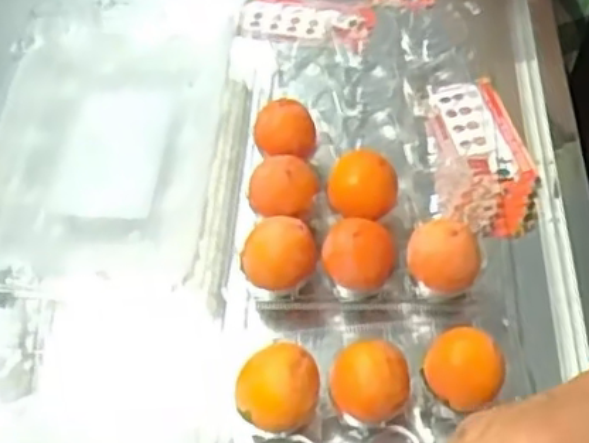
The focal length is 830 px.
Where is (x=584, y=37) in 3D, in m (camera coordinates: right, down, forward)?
(0.273, -0.174, 0.756)

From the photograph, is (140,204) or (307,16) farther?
(307,16)

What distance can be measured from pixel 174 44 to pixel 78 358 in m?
0.24

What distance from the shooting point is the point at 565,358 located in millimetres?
453

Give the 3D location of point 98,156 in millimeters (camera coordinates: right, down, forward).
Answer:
(-123, -42, 533)

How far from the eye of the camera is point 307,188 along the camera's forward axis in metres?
0.46

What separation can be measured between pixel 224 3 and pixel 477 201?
0.26 metres

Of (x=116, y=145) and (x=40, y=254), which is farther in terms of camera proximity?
(x=116, y=145)

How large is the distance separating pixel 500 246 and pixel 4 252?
280mm

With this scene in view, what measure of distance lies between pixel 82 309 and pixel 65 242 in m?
0.04

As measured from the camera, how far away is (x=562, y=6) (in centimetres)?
72.7

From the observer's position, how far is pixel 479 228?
48.2 centimetres

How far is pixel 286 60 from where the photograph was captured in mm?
573

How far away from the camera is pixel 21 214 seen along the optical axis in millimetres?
488

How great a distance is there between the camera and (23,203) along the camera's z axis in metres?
0.51

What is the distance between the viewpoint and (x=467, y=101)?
54.2cm

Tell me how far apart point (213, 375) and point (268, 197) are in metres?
0.11

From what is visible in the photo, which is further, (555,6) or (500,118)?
(555,6)

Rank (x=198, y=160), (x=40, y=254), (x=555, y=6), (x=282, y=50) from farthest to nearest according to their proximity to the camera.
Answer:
(x=555, y=6) > (x=282, y=50) > (x=198, y=160) > (x=40, y=254)

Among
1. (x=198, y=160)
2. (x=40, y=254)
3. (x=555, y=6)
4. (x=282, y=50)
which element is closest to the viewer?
(x=40, y=254)

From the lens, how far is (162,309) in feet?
1.58

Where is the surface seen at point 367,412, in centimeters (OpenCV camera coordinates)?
(3.5, 9.1, 39.6)

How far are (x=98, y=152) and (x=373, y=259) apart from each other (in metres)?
0.20
